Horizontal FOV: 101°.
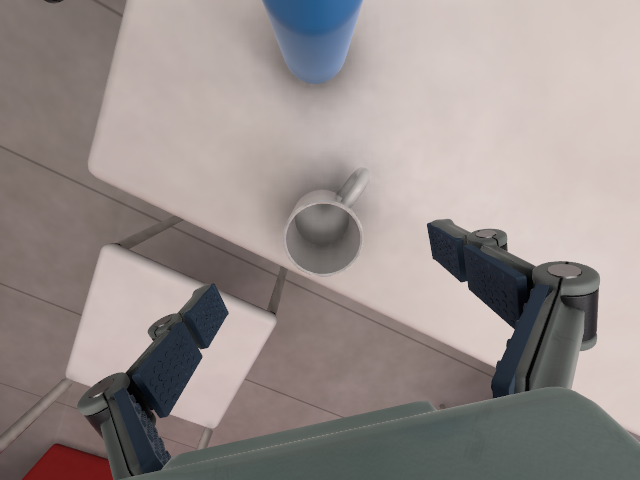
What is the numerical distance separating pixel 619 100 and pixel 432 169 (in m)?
0.188

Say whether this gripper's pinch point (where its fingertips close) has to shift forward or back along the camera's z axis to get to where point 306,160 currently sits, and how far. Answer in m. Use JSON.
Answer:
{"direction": "forward", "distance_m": 0.108}

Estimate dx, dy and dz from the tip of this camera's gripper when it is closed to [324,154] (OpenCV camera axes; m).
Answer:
(0.003, -0.109, 0.106)

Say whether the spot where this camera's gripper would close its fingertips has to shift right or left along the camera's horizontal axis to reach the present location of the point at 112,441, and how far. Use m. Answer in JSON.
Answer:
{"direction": "left", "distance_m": 0.067}

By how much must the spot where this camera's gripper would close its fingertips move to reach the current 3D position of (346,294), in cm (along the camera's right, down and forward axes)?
(3.2, 4.9, 16.3)

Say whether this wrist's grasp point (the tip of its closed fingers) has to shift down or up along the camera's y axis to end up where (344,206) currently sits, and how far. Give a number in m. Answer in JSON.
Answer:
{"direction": "up", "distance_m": 0.047}

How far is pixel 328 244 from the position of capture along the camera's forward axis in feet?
0.990

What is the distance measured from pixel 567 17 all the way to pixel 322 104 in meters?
0.232

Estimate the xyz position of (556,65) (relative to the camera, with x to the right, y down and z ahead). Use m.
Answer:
(0.225, -0.166, 0.250)

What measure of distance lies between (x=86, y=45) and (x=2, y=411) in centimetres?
186.7

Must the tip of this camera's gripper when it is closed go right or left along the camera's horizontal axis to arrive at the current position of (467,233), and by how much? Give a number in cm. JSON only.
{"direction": "right", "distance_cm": 7.2}

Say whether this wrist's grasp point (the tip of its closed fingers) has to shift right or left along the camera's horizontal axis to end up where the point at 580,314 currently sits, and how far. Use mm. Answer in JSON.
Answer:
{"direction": "right", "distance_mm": 75}

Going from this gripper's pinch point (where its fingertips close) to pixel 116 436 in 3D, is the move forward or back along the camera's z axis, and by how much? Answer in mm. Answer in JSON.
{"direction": "back", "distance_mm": 85}

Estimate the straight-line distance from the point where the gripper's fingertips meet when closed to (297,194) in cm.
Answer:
14.1

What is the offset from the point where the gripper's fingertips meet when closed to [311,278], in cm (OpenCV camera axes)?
(-1.2, 2.8, 15.7)

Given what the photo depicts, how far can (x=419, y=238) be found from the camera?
30.6 cm

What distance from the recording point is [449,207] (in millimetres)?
295

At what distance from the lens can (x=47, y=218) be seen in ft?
3.452

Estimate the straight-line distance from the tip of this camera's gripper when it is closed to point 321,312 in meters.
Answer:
1.081

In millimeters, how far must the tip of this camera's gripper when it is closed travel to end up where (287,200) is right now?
142
